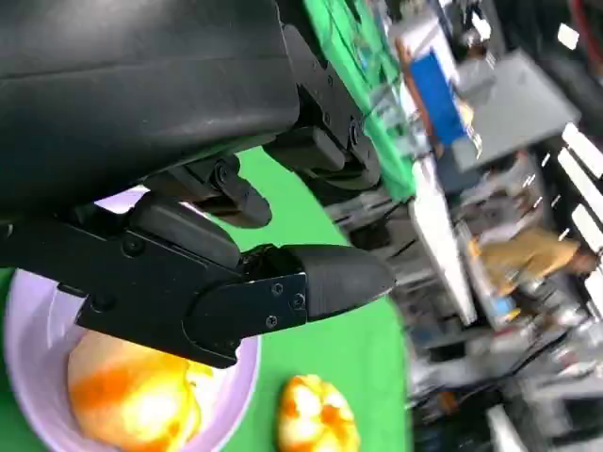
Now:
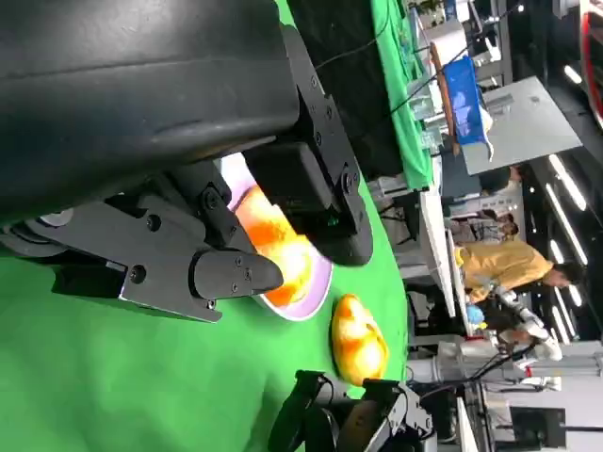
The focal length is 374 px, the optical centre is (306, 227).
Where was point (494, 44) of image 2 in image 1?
[482, 18]
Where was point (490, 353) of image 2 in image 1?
[522, 347]
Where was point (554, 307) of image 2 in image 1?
[588, 280]
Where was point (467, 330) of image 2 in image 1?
[493, 325]
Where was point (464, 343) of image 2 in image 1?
[493, 339]
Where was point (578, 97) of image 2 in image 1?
[577, 59]
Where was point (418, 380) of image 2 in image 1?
[452, 383]
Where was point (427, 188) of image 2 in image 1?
[414, 198]
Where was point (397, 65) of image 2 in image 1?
[353, 75]
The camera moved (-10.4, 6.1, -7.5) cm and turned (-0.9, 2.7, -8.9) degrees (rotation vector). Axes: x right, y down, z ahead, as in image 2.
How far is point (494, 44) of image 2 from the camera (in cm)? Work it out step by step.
In image 1: (482, 18)
Lens distortion: small
With the camera's turn undone = (482, 18) rotated by (0.9, -2.7, 8.9) degrees = (492, 43)
Shift in x = 492 - 494 = -2 px, too small to triangulate
Estimated depth ≈ 544.9 cm
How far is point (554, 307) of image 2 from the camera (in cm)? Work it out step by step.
In image 1: (588, 280)
Lens distortion: small
With the camera's turn undone = (588, 280) rotated by (0.9, -2.7, 8.9) degrees = (550, 313)
Shift in y = 313 - 307 = 6 px, too small to triangulate
Estimated depth ≈ 482.1 cm
